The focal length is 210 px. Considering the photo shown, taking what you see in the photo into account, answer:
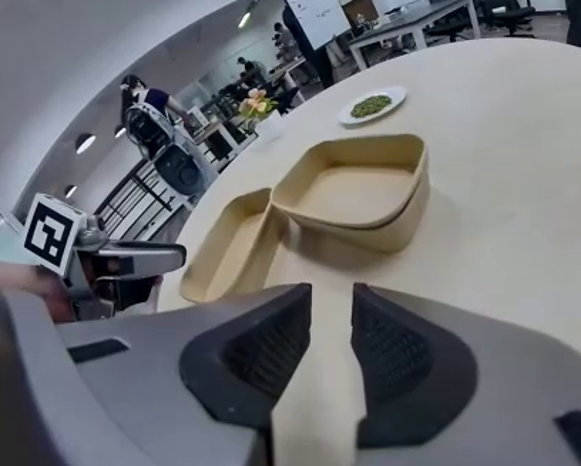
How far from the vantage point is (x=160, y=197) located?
11.584 ft

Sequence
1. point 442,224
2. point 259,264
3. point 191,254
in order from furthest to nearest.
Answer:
point 191,254 > point 259,264 > point 442,224

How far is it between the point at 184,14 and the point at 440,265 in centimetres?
426.4

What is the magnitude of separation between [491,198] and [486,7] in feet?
10.548

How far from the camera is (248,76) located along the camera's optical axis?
3.027m

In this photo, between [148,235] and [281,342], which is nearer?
[281,342]

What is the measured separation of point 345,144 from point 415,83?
0.957 feet

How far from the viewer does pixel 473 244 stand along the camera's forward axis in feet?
0.443

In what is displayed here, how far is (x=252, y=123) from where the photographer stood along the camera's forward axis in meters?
0.564

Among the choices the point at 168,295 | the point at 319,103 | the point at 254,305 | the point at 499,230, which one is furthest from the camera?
the point at 319,103

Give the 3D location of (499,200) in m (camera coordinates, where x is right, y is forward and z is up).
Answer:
(0.182, 0.133, 0.019)

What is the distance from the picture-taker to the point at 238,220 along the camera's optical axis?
364mm

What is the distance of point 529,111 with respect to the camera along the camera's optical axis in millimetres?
134

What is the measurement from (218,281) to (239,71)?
15.307ft

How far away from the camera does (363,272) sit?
19.1 cm

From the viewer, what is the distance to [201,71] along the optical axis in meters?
3.318

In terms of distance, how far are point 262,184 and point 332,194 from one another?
8.30 inches

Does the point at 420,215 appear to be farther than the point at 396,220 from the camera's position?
Yes

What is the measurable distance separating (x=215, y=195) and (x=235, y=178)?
0.072 m

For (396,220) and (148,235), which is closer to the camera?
(396,220)

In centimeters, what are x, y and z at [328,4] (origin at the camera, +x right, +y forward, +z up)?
(28.4, 148.6, 244.6)

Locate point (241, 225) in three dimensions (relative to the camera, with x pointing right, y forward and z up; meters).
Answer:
(-0.081, 0.364, 0.010)

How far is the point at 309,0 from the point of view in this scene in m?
1.299
